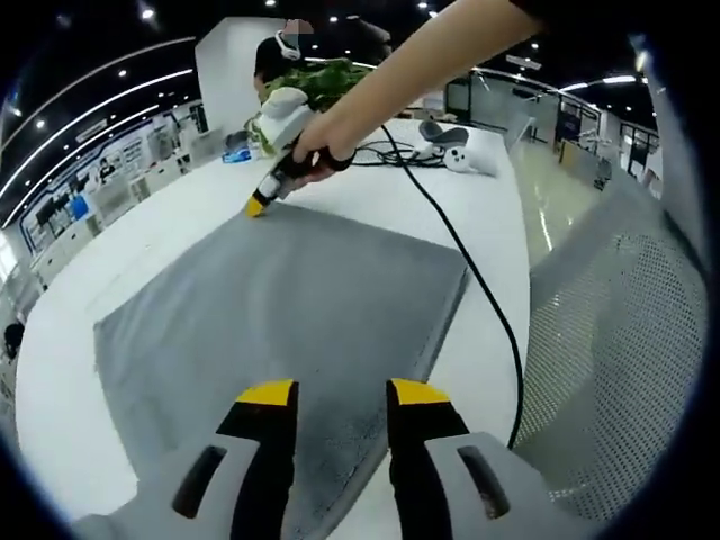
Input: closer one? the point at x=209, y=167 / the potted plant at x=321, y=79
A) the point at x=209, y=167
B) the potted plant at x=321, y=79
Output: B
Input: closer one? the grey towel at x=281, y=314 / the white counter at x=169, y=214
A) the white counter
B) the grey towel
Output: B
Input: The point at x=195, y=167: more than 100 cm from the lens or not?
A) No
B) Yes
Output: B
